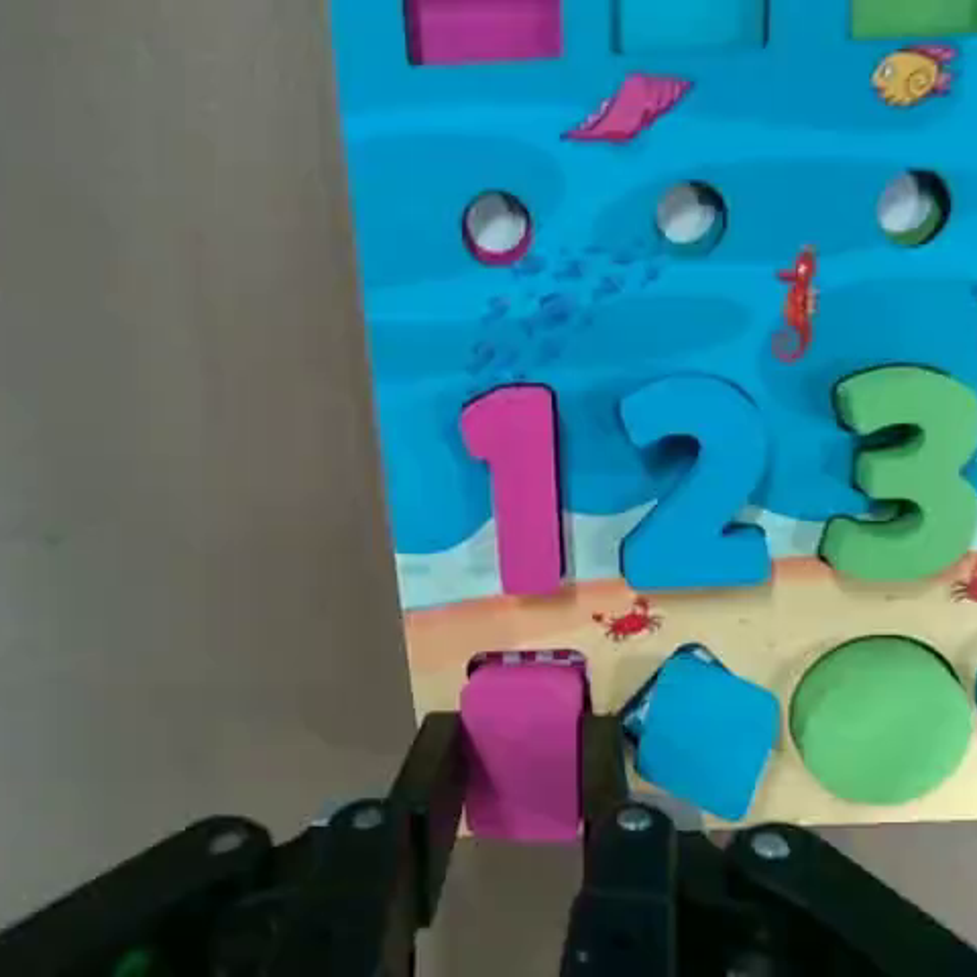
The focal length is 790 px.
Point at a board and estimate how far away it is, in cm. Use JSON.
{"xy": [788, 324], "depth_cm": 14.2}
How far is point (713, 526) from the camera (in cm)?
14.8
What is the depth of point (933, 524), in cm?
14.7
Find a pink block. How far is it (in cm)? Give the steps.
Position in the image: (522, 711)
Opposite edges: (523, 666), (523, 839)
Size in the image = 839 - 666 = 173 px
Physical size ≈ 3.5 cm
Distance = focal length · physical size / size in the image = 790 · 3.5 / 173 = 16.0 cm
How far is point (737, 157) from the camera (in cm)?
13.4
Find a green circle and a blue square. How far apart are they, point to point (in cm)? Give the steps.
Green circle: at (878, 711), depth ≈ 15.7 cm
Blue square: at (711, 727), depth ≈ 15.8 cm
Difference across the image ≈ 3.4 cm
Depth difference = 15.8 - 15.7 = 0.1 cm
Straight-line distance = √(difference across the image² + depth difference²) = √(3.4² + 0.1²) = 3.4 cm
